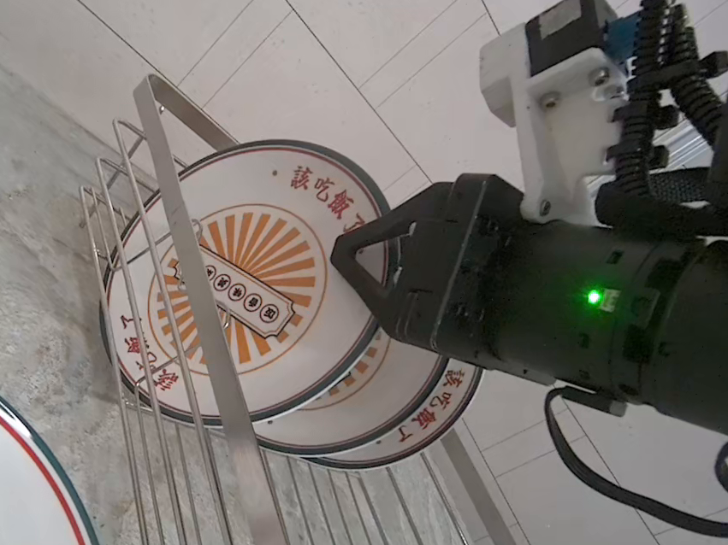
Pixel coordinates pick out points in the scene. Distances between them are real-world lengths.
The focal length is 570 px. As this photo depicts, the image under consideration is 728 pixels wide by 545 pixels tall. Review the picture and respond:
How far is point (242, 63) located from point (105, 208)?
21.7 cm

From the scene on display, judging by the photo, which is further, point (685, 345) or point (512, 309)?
point (512, 309)

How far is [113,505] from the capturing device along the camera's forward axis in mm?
272

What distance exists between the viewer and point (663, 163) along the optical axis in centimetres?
24.1

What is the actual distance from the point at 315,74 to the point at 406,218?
379 millimetres

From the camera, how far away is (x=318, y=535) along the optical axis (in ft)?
1.47

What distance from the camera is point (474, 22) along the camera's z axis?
0.67 metres

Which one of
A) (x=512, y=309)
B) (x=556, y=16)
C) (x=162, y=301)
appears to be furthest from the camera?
(x=162, y=301)

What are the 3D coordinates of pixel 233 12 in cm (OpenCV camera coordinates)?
(-12.4, -22.5, 53.8)

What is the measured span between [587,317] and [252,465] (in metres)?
0.13

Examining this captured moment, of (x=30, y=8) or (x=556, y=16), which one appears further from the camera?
(x=30, y=8)

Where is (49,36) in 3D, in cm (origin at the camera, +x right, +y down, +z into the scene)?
(-27.5, -19.9, 46.3)

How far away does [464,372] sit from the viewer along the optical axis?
431mm

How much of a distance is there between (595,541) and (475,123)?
1.627 feet

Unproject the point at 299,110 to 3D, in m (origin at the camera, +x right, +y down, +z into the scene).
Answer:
(-0.076, -0.163, 0.649)

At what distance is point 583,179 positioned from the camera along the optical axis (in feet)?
0.89

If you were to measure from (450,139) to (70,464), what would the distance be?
2.033 ft

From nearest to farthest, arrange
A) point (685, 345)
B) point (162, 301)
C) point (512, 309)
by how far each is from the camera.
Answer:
point (685, 345), point (512, 309), point (162, 301)

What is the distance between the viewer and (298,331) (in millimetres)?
317

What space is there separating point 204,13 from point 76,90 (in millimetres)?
138

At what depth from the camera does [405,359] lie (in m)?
0.39

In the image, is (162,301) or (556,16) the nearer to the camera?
(556,16)

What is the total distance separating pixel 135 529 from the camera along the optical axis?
278 mm
